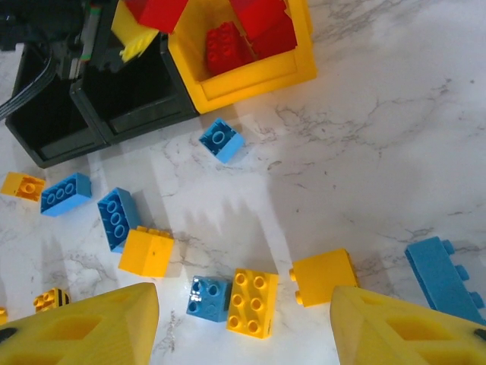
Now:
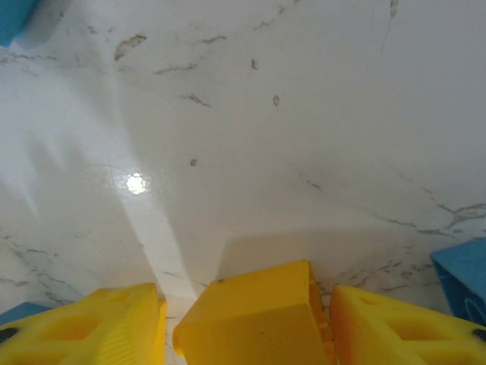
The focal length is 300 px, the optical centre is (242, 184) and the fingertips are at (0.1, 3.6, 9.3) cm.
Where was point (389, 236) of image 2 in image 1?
[385, 243]
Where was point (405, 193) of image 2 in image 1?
[390, 224]
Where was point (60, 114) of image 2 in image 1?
[240, 190]
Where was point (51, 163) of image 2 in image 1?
[232, 210]
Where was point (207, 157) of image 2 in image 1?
[304, 208]
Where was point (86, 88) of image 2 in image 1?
[253, 180]
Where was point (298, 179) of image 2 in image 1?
[343, 218]
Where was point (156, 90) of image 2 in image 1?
[284, 181]
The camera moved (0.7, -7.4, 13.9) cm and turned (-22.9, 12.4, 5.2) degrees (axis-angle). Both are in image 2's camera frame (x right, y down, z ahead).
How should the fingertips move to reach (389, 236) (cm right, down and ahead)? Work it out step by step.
Same point in image 1: (385, 243)
Lens distortion: small
Corrected for the turn = (385, 243) rotated by (22.9, -12.4, -5.2) degrees = (311, 112)
Parallax in y = 112 - 236 = -124 px
Pixels from centre = 112 - 184 = -72 px
Depth = (focal length × move down - pixels from centre × move ahead) / parallax = (300 × (-7.4) - (-72) × 13.9) / (-124) = (-2220 - (-1000.8)) / (-124) = -1219.2 / (-124) = 9.8 cm
Right of the camera = (x - centre x) × depth / focal length = (389 - 242) × 9.8 / 300 = 4.8 cm
Down from the camera = (y - centre y) × depth / focal length = (236 - 184) × 9.8 / 300 = 1.7 cm
Offset = (right, down, depth) - fingertips = (4.8, 1.7, 9.8) - (0.1, 3.6, 9.3) = (4.7, -1.9, 0.5) cm
Between the fingers? maybe
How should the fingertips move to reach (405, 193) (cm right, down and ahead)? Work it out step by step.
Same point in image 1: (390, 224)
Lens distortion: small
Corrected for the turn = (390, 224) rotated by (22.9, -12.4, -5.2) degrees = (316, 93)
Parallax in y = 93 - 193 = -100 px
Pixels from centre = 93 - 184 = -91 px
Depth = (focal length × move down - pixels from centre × move ahead) / parallax = (300 × (-7.4) - (-91) × 13.9) / (-100) = (-2220 - (-1264.9)) / (-100) = -955.1 / (-100) = 9.6 cm
Right of the camera = (x - centre x) × depth / focal length = (405 - 242) × 9.6 / 300 = 5.2 cm
Down from the camera = (y - centre y) × depth / focal length = (193 - 184) × 9.6 / 300 = 0.3 cm
Offset = (right, down, depth) - fingertips = (5.2, 0.3, 9.6) - (0.1, 3.6, 9.3) = (5.1, -3.3, 0.3) cm
Between the fingers? no
